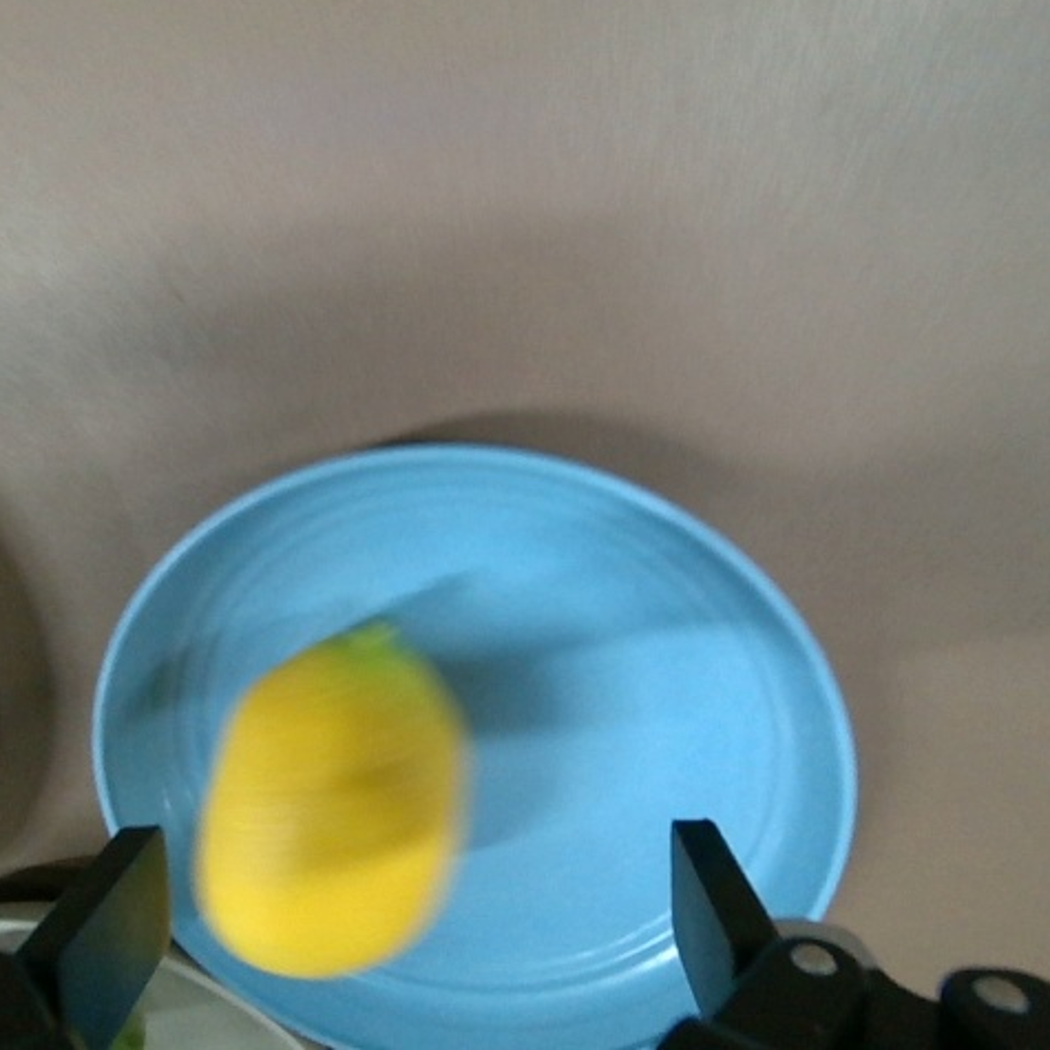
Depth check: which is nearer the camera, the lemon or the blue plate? the lemon
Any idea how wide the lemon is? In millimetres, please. roughly 60mm
